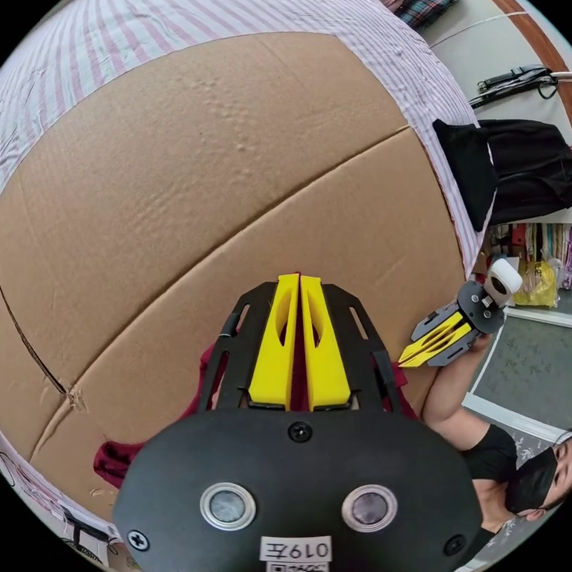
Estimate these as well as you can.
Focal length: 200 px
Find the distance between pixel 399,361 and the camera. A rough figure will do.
~516 millimetres
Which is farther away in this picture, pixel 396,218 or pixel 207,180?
pixel 396,218
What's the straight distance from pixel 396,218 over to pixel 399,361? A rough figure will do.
~415 millimetres
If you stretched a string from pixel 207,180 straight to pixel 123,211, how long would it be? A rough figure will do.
~161 millimetres
